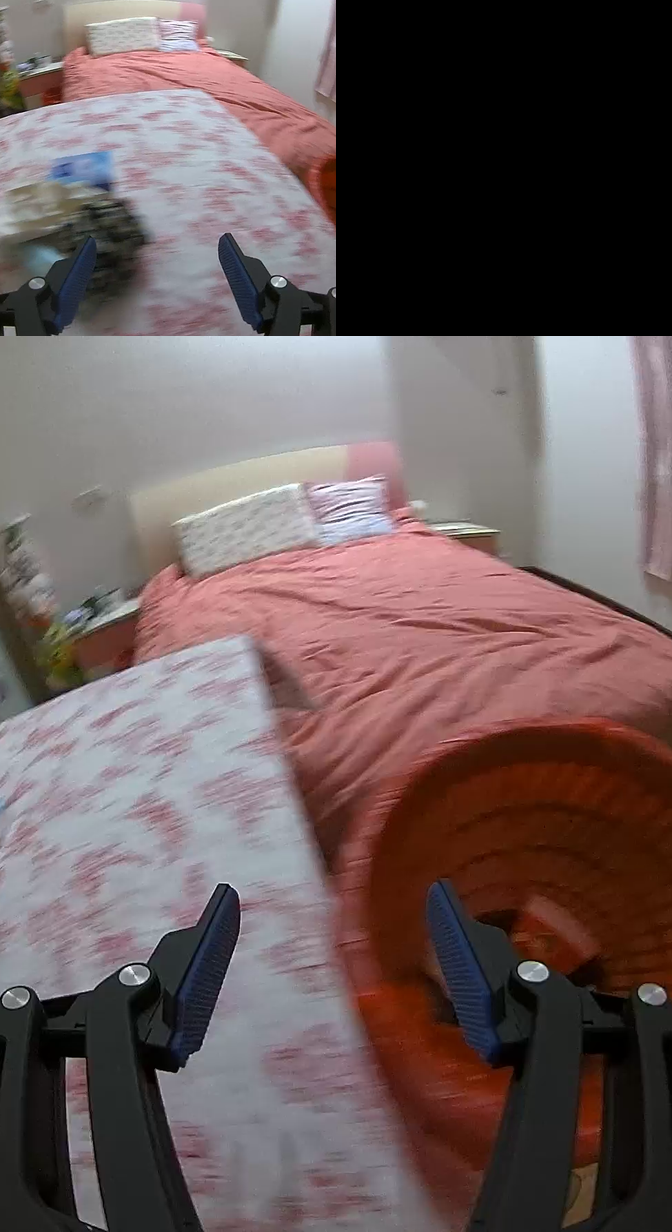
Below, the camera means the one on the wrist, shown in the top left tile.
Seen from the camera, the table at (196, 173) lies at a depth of 0.268 m.
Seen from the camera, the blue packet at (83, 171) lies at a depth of 0.225 m.
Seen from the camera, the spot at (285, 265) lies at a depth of 0.178 m.
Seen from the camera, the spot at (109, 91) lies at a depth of 1.116 m.
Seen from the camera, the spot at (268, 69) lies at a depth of 2.778 m.
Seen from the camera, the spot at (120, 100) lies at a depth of 0.417 m.
